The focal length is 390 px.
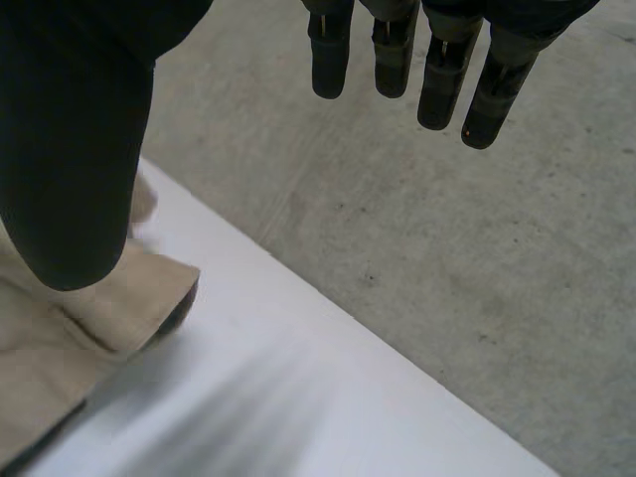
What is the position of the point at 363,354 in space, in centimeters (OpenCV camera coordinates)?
(7.4, 18.1, 59.7)

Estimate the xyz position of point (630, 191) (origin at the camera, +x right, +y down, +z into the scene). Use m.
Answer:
(0.441, -0.061, 0.541)

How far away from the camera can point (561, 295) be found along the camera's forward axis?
0.584 meters

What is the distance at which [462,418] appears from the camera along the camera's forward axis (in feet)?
1.937

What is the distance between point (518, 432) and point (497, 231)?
12.98 inches

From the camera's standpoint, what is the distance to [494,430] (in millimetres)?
615

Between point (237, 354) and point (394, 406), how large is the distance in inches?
8.96

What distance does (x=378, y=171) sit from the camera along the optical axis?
657mm

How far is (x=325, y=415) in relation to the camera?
16.64 inches

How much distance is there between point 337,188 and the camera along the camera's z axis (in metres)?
0.684

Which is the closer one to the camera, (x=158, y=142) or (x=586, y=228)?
(x=586, y=228)

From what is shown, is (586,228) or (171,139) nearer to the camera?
(586,228)

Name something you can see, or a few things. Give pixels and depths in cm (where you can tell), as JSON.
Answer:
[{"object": "shorts", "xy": [60, 338]}, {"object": "table", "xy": [298, 397], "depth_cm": 42.5}]

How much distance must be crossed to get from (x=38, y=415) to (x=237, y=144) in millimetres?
566

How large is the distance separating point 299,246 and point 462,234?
28.1 cm

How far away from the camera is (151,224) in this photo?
1.936ft

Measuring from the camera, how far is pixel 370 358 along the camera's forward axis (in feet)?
1.956

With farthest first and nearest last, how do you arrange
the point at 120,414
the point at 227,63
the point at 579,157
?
the point at 227,63
the point at 579,157
the point at 120,414
